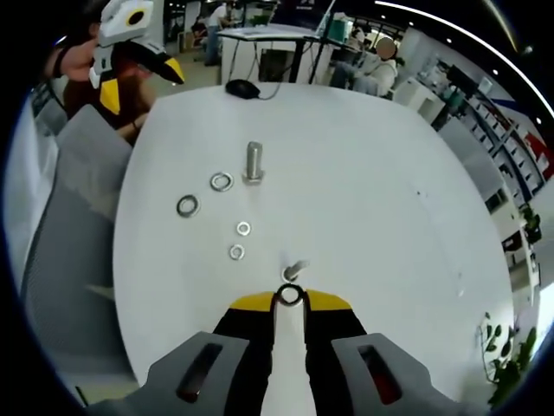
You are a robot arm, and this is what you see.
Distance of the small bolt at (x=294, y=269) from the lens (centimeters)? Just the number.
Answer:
17.8
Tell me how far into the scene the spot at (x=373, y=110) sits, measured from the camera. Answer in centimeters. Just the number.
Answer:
51.2
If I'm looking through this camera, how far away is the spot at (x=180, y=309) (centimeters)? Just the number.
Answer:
16.9
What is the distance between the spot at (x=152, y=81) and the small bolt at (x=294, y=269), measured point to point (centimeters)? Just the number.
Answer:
391.4
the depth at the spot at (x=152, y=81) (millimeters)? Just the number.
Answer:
2072
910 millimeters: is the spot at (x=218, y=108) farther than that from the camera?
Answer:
No.
